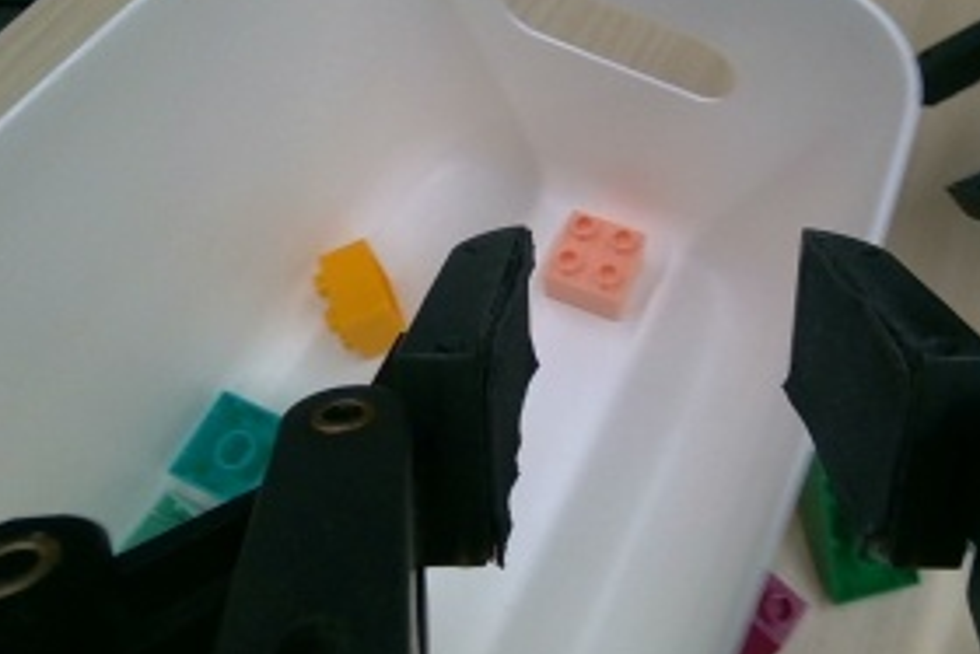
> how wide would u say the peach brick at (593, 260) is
A gripper closing on the peach brick at (593, 260) needs an opening of about 3.5 cm.
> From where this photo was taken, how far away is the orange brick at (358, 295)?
Seen from the camera, the orange brick at (358, 295) lies at a depth of 27.0 cm.
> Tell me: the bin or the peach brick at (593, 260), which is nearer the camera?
Comparing the bin and the peach brick at (593, 260), the smaller distance from the camera belongs to the bin.
